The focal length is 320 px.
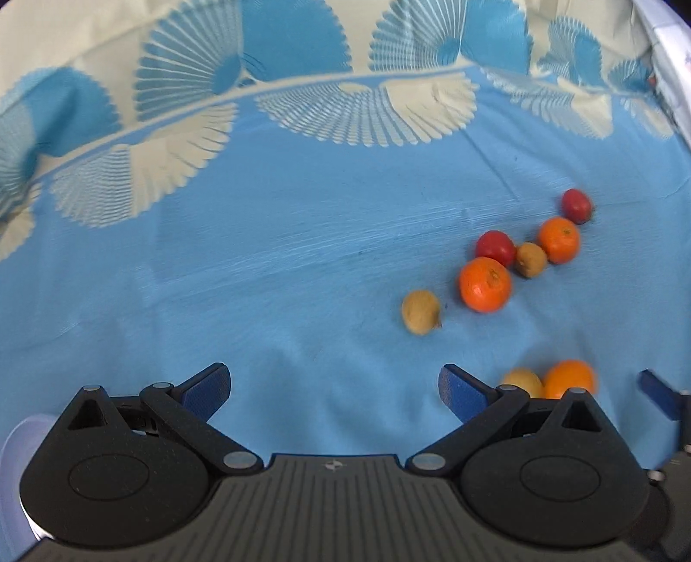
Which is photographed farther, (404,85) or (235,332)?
(404,85)

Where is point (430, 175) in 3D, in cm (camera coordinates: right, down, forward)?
(8.2, -10.0, 26.2)

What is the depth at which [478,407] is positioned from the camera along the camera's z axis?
9.8 centimetres

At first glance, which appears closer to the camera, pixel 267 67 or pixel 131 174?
pixel 131 174

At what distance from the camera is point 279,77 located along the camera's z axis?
32.9 centimetres

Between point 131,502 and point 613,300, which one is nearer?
point 131,502

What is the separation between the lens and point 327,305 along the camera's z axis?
0.705 ft

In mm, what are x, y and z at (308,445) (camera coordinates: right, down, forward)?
(-17, 92, 174)

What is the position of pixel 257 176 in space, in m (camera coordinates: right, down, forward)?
(-0.073, -0.103, 0.274)

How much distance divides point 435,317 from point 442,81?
316 millimetres

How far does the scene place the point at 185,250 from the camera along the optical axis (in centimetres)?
24.1

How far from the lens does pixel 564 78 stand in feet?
1.092

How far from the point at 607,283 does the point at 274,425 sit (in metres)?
0.288

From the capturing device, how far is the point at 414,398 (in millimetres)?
184

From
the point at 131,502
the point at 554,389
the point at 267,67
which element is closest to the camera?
the point at 131,502

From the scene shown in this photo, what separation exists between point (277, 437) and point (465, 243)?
0.625 ft

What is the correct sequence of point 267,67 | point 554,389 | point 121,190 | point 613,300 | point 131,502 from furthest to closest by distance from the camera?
point 267,67 → point 121,190 → point 613,300 → point 554,389 → point 131,502

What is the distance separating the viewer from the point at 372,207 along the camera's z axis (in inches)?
9.82

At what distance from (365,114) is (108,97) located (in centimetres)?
31.5

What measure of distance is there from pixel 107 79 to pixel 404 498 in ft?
1.477

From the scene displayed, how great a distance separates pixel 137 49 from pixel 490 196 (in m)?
0.413

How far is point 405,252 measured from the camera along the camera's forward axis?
0.230 metres

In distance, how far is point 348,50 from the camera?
1.056ft
